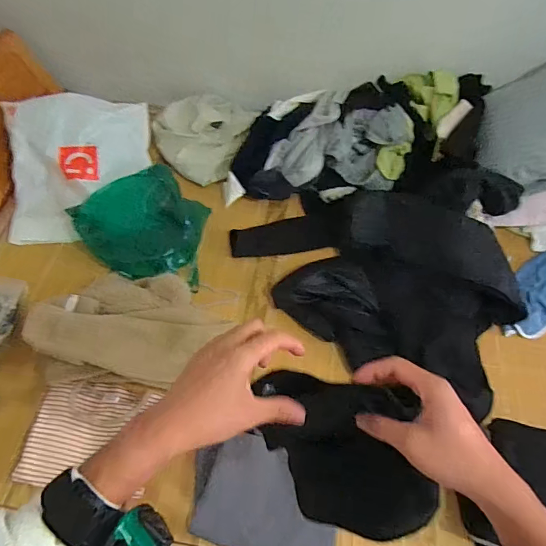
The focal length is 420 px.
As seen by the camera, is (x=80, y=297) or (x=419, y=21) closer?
(x=80, y=297)

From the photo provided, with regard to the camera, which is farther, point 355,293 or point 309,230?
point 309,230

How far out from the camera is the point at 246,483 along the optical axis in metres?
0.938

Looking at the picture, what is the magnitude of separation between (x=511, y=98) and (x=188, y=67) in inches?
46.27

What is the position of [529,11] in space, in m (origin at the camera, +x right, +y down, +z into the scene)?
(0.815, -0.829, 1.336)

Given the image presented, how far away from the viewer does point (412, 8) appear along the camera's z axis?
150.7 cm

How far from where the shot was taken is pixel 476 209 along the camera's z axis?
120.3 centimetres

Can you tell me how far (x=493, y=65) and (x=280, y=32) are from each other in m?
0.781

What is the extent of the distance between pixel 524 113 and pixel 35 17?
161.3 centimetres

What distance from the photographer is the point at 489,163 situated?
50.30 inches

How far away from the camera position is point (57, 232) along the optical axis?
133.4 cm

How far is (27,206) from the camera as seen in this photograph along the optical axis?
1.332 meters

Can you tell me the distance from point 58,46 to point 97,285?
102.0cm

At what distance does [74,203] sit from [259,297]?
0.679 meters

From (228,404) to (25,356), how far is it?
95.0 cm

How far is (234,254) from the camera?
130.0 cm

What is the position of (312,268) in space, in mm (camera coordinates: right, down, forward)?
(109, -12, 1152)

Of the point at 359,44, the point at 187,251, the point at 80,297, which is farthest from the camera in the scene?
the point at 359,44

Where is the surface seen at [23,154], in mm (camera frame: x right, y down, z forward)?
(-778, -369, 1316)

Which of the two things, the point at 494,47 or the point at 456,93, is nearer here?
the point at 456,93

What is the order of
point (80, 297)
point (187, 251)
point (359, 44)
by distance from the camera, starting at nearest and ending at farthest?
point (80, 297)
point (187, 251)
point (359, 44)

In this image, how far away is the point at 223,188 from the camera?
138.3cm

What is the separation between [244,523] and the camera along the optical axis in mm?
906
